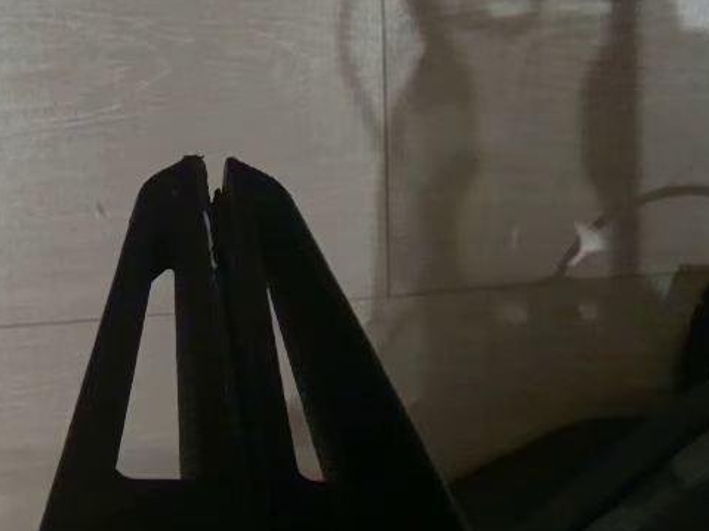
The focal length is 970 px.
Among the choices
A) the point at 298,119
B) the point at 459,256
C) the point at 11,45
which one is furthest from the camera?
the point at 459,256

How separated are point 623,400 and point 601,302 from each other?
2.47 inches

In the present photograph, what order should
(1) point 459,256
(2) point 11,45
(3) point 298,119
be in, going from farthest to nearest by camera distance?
(1) point 459,256, (3) point 298,119, (2) point 11,45

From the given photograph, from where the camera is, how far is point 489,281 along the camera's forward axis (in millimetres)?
573

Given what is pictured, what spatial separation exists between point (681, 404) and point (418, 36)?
8.82 inches

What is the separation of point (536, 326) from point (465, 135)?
120mm

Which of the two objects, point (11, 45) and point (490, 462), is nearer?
point (11, 45)

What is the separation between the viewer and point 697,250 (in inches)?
23.35

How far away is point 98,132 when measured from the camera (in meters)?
0.50

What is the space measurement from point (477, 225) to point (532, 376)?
0.321 feet

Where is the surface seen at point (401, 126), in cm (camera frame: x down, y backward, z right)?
(-7.6, -53.7, 2.3)

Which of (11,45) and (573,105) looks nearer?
(11,45)

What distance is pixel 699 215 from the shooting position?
0.59 meters

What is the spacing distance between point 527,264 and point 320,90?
15.4cm

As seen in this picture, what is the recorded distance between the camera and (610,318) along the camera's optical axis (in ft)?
1.95

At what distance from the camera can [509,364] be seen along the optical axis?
1.938 feet

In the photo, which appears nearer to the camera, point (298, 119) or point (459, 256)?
point (298, 119)

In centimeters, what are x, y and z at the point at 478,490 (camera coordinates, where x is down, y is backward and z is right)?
(12.9, -59.1, 6.7)

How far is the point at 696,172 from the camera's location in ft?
1.90

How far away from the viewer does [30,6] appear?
1.560ft

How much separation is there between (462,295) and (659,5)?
0.599ft

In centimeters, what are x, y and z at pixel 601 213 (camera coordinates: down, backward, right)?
(-3.0, -57.5, 13.1)

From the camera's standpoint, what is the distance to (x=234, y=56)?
1.661 ft
